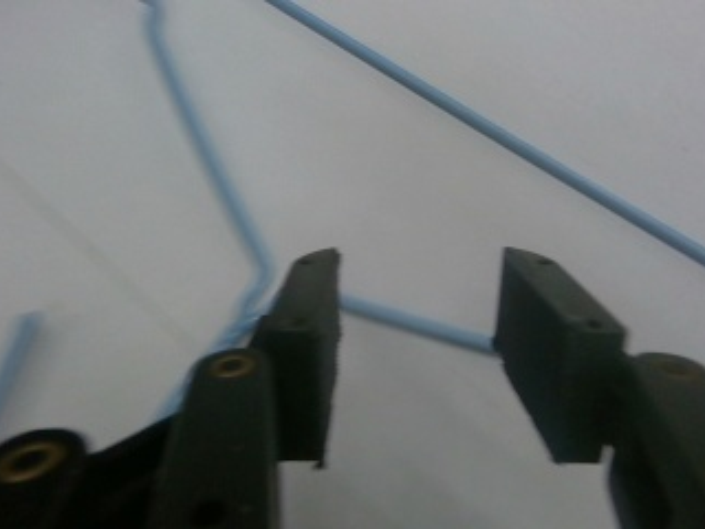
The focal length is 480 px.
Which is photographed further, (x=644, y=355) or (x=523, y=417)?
(x=523, y=417)

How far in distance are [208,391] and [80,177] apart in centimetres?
14.3

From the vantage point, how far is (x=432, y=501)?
13.2 centimetres

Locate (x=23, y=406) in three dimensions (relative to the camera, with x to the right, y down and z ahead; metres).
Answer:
(-0.097, 0.042, 0.146)

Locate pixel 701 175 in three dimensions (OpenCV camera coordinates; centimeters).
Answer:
(12.7, -3.3, 16.7)

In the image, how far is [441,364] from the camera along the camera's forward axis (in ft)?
0.479

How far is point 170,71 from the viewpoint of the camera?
0.625ft

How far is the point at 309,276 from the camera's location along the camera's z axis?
0.297ft

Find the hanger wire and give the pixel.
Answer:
(410, 320)

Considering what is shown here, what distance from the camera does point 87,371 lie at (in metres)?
0.149

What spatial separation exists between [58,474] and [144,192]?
0.434ft

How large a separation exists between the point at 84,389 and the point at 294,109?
11.8cm

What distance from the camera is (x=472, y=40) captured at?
7.57 inches

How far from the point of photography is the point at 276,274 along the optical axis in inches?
6.24

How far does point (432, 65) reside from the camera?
18.8cm

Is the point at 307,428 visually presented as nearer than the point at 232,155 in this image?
Yes

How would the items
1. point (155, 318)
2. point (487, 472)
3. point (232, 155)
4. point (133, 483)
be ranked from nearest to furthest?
point (133, 483), point (487, 472), point (155, 318), point (232, 155)

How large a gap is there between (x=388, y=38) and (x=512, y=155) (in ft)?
0.233
